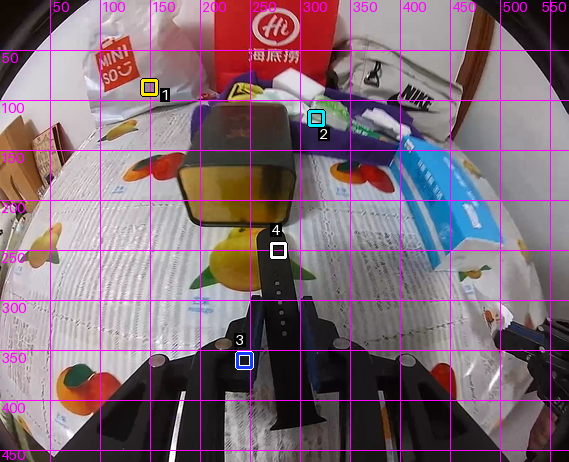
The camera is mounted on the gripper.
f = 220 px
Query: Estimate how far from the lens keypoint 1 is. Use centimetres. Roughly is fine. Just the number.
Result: 25
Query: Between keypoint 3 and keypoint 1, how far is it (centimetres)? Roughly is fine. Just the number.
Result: 42
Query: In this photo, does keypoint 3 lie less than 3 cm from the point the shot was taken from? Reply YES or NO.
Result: NO
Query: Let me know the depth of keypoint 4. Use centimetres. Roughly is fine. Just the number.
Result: 15
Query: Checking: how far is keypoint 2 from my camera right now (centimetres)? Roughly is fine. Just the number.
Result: 25
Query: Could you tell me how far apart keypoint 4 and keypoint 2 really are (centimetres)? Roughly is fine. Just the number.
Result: 20
